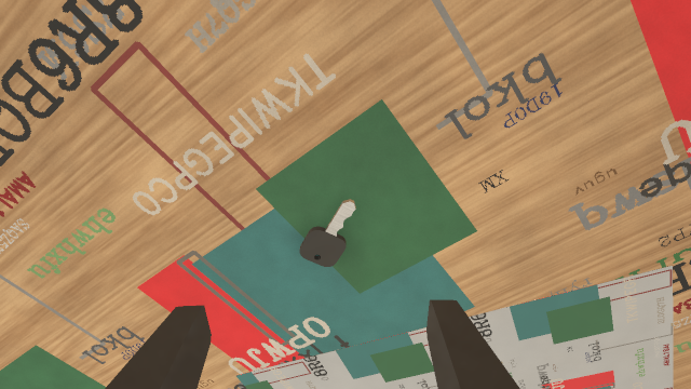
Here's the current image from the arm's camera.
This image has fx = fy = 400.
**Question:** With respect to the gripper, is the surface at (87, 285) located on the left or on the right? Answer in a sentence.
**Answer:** The lateral correction needed for the surface at (87, 285) is to the left.

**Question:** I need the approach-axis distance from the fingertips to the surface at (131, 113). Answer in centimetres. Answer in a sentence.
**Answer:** The forward distance from the fingertips along the gripper's pointing direction to the surface at (131, 113) is 11.4 centimetres.

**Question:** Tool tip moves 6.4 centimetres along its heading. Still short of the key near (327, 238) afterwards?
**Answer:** Yes.

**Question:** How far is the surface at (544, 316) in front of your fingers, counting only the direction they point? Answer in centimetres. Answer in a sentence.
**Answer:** The along-axis distance from the fingertips to the surface at (544, 316) works out to 11.0 centimetres.

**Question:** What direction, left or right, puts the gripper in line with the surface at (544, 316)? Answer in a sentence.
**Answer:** To grasp the surface at (544, 316), the jaws have to slide right.

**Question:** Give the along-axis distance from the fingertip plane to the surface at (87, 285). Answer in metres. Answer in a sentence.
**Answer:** Looking down the gripper's axis, the fingertips are behind the surface at (87, 285) by 0.122 metres.

